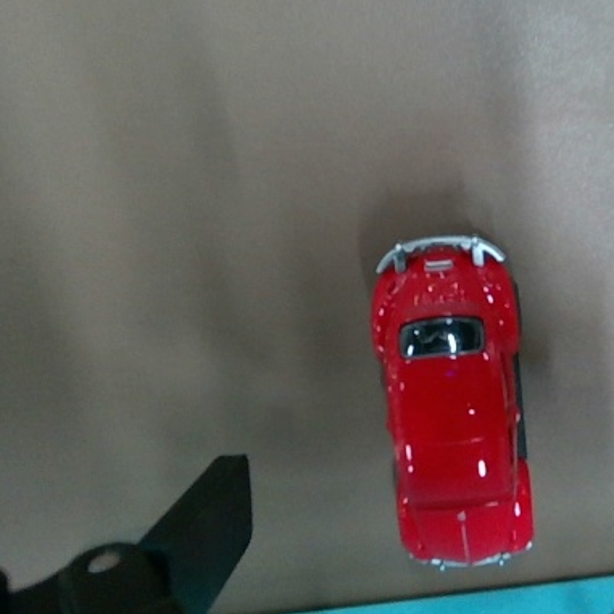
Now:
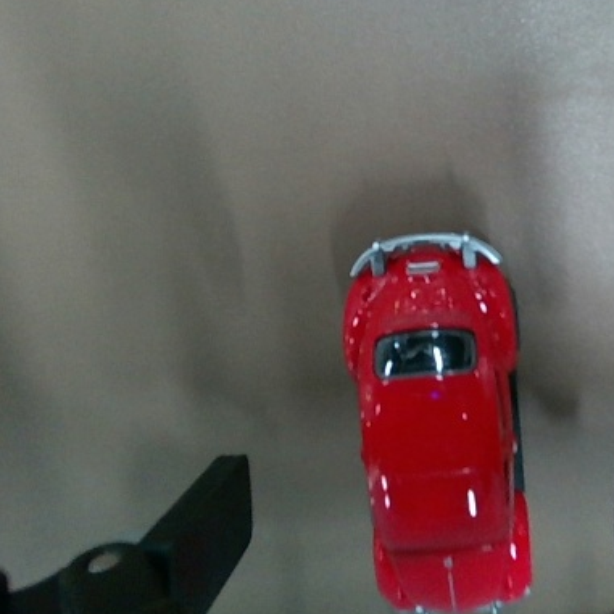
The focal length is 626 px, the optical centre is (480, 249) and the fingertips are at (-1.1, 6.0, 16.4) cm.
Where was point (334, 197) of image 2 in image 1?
[359, 203]
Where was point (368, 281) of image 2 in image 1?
[392, 277]
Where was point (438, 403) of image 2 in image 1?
[453, 380]
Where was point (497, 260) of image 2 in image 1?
[501, 258]
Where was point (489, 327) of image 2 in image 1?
[495, 316]
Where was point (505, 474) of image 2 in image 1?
[509, 441]
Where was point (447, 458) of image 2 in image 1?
[461, 428]
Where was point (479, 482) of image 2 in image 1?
[488, 449]
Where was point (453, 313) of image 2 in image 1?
[465, 304]
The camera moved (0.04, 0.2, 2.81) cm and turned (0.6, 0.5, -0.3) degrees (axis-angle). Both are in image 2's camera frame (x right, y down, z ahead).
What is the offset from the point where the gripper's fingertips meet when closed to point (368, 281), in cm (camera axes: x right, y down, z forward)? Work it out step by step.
Same point in image 1: (392, 277)
Lens distortion: small
Corrected for the turn = (392, 277) rotated by (-0.6, -0.5, 0.3) degrees = (386, 283)
Disparity in x = 386 − 368 = 18 px
Pixels from centre = 386 − 480 = -94 px
Depth = (focal length × move right − pixels from centre × move ahead) / disparity = (626 × 0.04 − (-94) × 2.81) / 18 = (25.04 − (-264.14)) / 18 = 289.18 / 18 = 16.1 cm
Right of the camera = (x − centre x) × depth / focal length = (368 − 480) × 16.1 / 626 = -2.9 cm
Down from the camera = (y − centre y) × depth / focal length = (281 − 249) × 16.1 / 626 = 0.8 cm
Offset = (right, down, depth) − fingertips = (-2.9, 0.8, 16.1) − (-1.1, 6.0, 16.4) = (-1.8, -5.2, -0.3) cm
Between the fingers? no
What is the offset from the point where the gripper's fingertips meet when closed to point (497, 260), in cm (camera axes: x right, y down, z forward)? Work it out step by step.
Same point in image 1: (501, 258)
Lens distortion: small
Corrected for the turn = (501, 258) rotated by (-0.6, -0.5, 0.3) degrees = (495, 265)
Disparity in y = 265 − 260 = 5 px, too small to triangulate
Depth ≈ 16.6 cm
Right of the camera = (x − centre x) × depth / focal length = (497 − 480) × 16.6 / 626 = 0.5 cm
Down from the camera = (y − centre y) × depth / focal length = (260 − 249) × 16.6 / 626 = 0.3 cm
Offset = (right, down, depth) − fingertips = (0.5, 0.3, 16.6) − (-1.1, 6.0, 16.4) = (1.6, -5.7, 0.2) cm
Between the fingers? no
